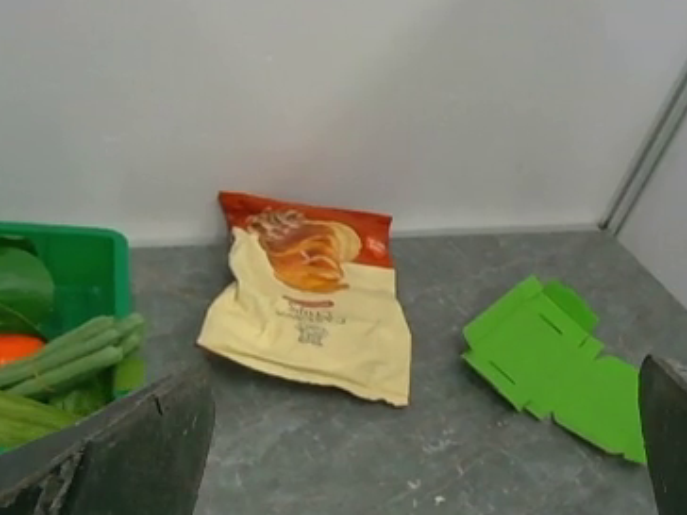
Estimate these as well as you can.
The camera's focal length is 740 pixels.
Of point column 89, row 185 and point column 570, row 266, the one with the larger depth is point column 570, row 266.
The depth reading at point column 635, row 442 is 67.1 cm.
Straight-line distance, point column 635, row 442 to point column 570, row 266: 32.3 cm.
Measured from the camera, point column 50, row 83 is 66.1 cm away.
